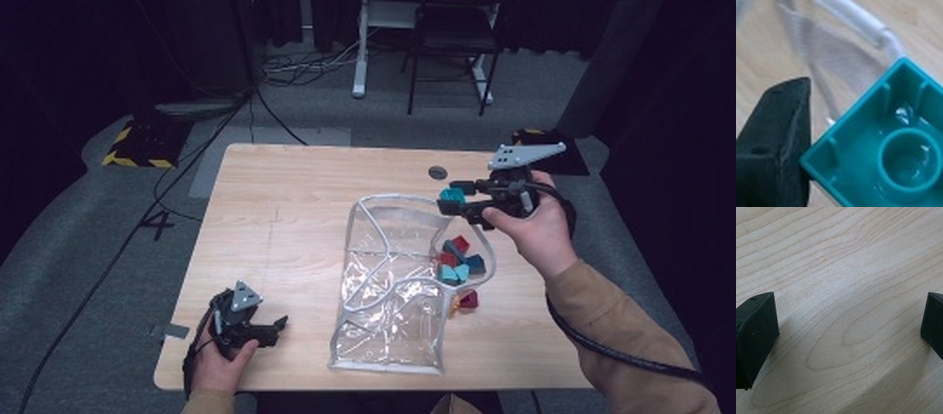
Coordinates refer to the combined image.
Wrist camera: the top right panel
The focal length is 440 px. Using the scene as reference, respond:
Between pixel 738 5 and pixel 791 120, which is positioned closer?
pixel 791 120

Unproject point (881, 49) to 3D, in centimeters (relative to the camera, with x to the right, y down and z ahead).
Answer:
(1.8, -2.3, 18.4)

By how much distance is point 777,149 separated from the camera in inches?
2.94

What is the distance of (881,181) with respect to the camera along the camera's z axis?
0.282 feet

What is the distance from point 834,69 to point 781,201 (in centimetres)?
17.4

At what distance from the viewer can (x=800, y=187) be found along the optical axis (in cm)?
8.7

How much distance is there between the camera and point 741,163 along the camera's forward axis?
0.240 feet

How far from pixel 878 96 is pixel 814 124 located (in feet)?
1.016

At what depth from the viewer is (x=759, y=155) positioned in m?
0.073

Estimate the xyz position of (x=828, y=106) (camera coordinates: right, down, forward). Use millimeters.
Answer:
(-9, 2, 410)

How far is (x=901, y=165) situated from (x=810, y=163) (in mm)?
19

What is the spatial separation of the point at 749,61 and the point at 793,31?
22.7cm

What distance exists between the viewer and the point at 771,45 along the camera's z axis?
18.35 inches

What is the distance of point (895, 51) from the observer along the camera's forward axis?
0.588 ft

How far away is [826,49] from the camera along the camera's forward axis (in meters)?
0.240

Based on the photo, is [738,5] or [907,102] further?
[738,5]

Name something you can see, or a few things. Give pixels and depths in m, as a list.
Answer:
- teal square block [909, 163]: 0.092 m
